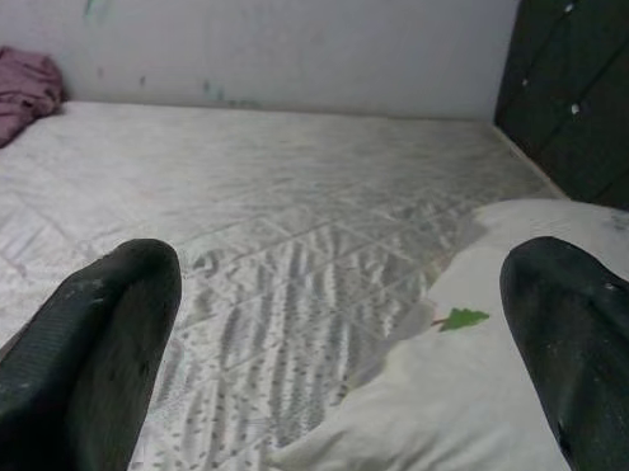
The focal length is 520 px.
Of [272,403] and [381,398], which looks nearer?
[381,398]

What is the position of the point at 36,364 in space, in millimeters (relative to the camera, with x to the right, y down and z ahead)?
(-33, 15, 60)

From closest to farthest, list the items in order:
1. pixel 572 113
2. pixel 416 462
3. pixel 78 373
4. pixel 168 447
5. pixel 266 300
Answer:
pixel 78 373 < pixel 416 462 < pixel 168 447 < pixel 266 300 < pixel 572 113

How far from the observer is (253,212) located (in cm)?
92.8

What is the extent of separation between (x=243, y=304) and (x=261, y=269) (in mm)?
85

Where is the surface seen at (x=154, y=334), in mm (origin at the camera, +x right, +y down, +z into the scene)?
(-28, 18, 92)

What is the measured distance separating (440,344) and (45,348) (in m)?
0.433

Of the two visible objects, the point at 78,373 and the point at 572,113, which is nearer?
the point at 78,373

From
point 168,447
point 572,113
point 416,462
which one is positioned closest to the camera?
point 416,462

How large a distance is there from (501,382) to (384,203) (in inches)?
23.79

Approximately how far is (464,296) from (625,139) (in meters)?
0.562

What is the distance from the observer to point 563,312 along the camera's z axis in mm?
81

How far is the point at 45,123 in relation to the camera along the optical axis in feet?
4.167

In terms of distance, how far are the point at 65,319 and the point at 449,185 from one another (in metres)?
1.060

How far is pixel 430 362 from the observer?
1.453ft

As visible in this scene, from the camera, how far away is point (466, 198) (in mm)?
1024

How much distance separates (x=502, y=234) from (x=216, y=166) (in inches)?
25.81

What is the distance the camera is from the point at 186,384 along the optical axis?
1.873 feet

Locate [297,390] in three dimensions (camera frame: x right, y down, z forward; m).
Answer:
(-0.019, 0.172, 0.574)

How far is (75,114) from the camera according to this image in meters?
1.336

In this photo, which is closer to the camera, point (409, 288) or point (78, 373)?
point (78, 373)

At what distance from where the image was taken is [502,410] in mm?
392

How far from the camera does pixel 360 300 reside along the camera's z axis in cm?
72.6
